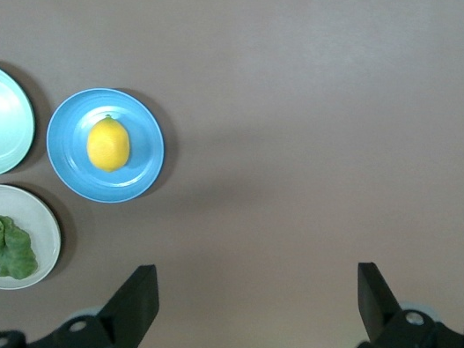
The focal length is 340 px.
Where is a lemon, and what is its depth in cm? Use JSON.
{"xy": [107, 138], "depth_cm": 53.2}
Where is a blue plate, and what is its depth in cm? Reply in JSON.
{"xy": [72, 121], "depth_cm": 57.5}
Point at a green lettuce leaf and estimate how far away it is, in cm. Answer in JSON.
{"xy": [18, 263], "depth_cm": 61.5}
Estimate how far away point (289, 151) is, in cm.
59.8
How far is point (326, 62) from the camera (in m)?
0.572
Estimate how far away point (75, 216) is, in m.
0.621
